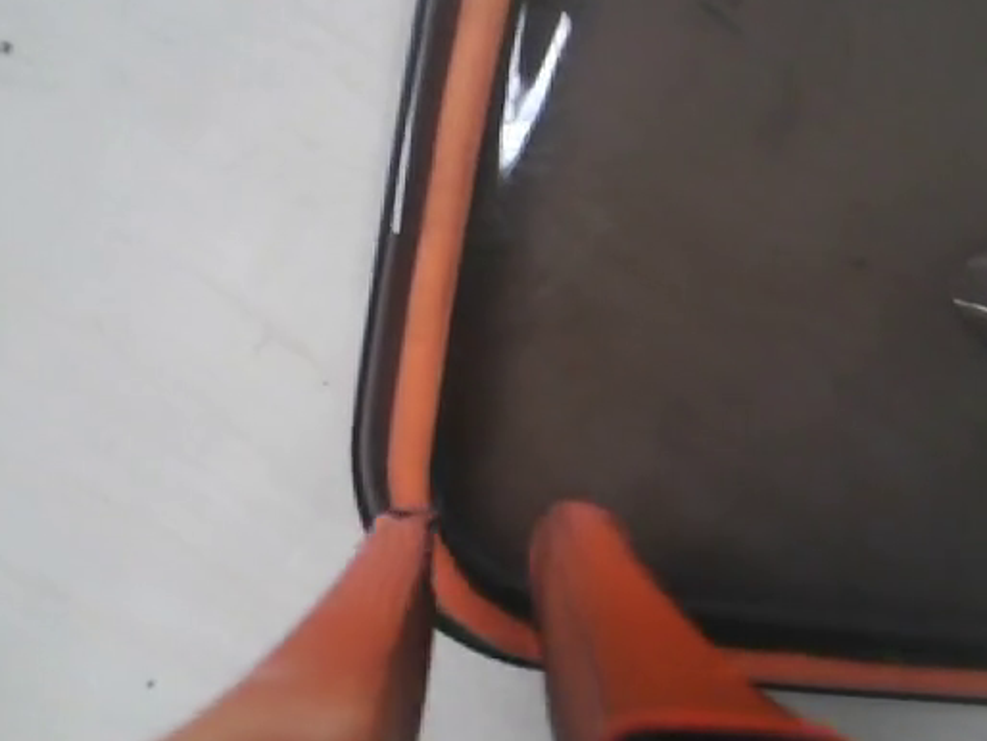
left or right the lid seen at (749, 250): right
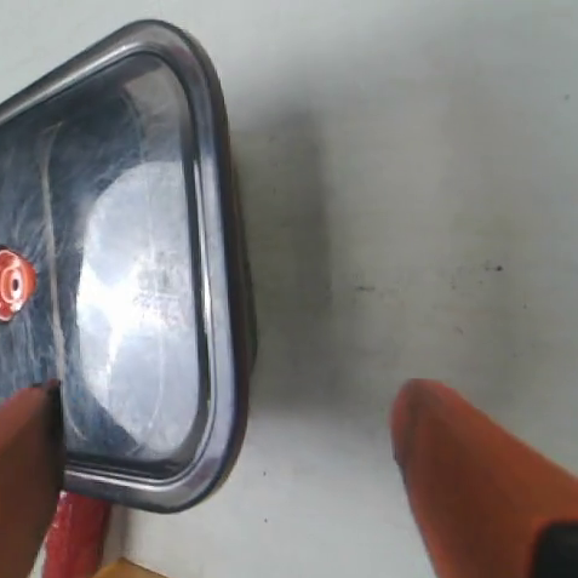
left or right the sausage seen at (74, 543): left
